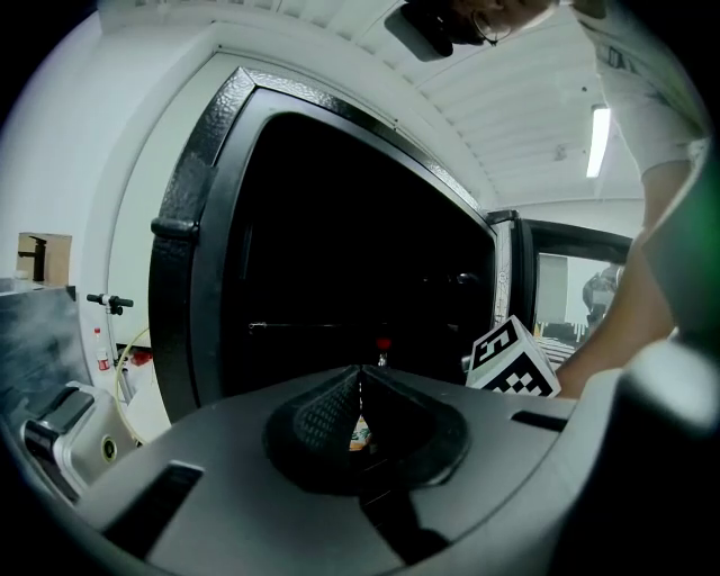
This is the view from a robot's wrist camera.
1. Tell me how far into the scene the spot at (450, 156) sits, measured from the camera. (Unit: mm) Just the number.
1501
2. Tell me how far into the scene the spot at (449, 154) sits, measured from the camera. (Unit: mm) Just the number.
1476
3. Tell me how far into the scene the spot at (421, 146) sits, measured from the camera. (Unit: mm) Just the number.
1439
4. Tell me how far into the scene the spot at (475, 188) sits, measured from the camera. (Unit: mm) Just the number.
1949
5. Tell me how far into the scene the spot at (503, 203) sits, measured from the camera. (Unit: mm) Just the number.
2285
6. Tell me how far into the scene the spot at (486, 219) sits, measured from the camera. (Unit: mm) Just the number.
208
